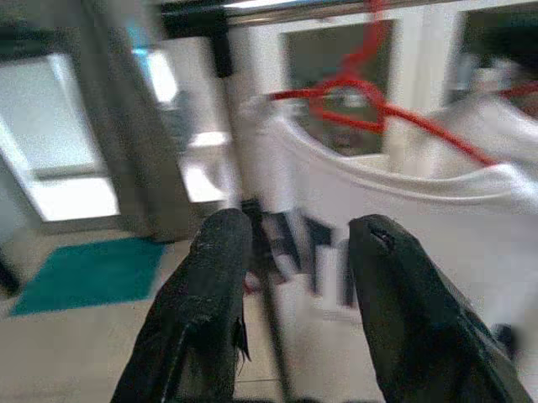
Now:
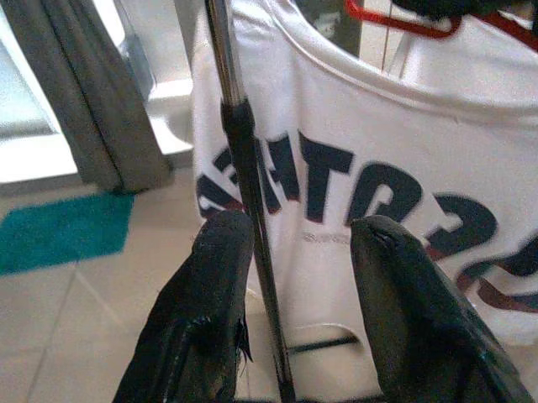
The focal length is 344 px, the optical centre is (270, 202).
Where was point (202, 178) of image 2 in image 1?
hidden
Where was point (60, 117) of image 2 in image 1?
[105, 168]
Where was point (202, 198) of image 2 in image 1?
hidden
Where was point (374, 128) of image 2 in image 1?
hidden
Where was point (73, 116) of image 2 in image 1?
[116, 167]
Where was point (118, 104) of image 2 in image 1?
[156, 157]
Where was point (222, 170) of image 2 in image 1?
hidden
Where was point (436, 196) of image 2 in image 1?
hidden
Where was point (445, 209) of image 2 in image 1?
hidden
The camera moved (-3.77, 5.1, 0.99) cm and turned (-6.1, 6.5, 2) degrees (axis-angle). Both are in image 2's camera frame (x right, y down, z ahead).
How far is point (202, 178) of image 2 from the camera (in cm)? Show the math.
Match in image 1: hidden, so can't triangulate
Depth by eye: about 47.2 cm
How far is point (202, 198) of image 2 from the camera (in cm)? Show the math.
Match in image 1: hidden, so can't triangulate
Depth by eye: about 49.1 cm
